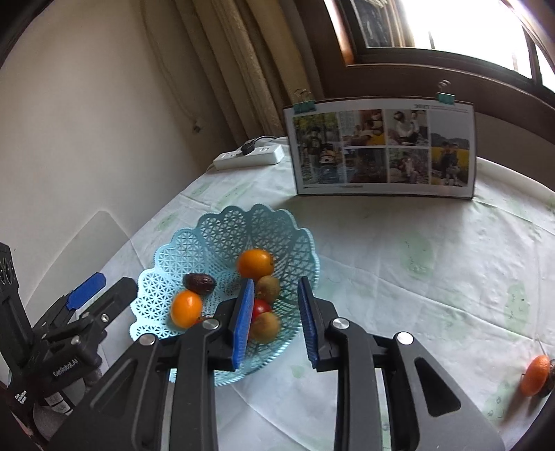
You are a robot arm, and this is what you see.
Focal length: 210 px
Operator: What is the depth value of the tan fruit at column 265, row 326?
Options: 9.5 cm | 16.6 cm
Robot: 16.6 cm
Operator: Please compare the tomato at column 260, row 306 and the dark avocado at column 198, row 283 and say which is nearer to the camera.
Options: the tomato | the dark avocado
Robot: the tomato
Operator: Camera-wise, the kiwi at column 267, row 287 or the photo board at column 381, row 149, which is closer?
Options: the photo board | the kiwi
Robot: the kiwi
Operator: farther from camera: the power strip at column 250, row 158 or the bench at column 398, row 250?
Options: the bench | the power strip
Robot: the power strip
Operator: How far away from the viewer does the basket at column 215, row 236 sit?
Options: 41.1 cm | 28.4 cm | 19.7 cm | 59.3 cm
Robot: 28.4 cm
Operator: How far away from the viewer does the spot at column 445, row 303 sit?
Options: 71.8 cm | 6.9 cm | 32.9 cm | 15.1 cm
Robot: 15.1 cm
